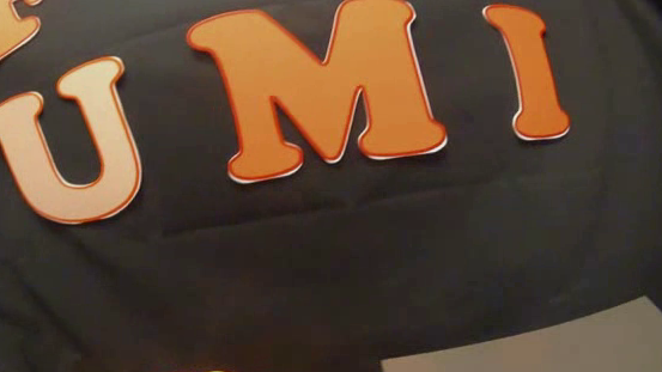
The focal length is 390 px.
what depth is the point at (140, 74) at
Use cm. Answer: 57.0
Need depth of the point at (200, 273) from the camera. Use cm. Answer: 65.7
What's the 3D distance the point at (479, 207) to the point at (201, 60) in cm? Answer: 56.6
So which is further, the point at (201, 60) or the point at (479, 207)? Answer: point at (479, 207)
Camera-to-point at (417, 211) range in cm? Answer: 68.7
